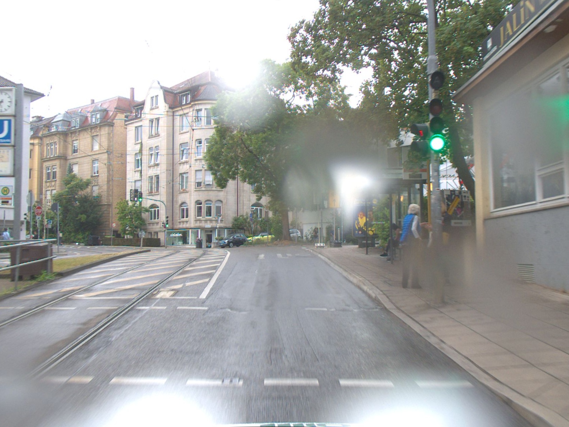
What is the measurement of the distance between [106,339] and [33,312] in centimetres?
291

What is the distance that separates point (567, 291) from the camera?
9838 millimetres

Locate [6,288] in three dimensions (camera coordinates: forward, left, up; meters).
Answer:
(13.15, 6.42, -1.64)

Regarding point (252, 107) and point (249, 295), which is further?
point (252, 107)

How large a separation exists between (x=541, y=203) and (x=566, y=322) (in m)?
3.71

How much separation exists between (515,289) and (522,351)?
5.07 m

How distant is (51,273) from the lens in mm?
13841

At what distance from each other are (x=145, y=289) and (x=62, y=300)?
1.97 meters

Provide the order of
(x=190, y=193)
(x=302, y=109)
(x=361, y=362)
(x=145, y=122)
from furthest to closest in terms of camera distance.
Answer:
(x=145, y=122), (x=190, y=193), (x=302, y=109), (x=361, y=362)

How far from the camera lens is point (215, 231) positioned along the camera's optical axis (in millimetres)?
71146

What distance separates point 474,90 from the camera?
1306 centimetres

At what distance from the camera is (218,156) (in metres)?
53.1

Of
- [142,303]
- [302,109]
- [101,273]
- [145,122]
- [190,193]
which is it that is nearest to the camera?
[142,303]

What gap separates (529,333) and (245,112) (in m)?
41.7

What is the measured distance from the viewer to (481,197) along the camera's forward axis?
13.6 metres

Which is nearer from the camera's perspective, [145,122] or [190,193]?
[190,193]

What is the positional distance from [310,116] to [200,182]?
29177mm

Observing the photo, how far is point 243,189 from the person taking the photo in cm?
7389

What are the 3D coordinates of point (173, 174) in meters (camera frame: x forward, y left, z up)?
(75.50, 14.68, 4.95)

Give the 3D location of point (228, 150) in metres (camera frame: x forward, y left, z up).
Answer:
(51.86, 5.03, 5.45)

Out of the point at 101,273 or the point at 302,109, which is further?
the point at 302,109

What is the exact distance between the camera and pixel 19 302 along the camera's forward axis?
10.9 m

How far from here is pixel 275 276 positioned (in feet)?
48.4
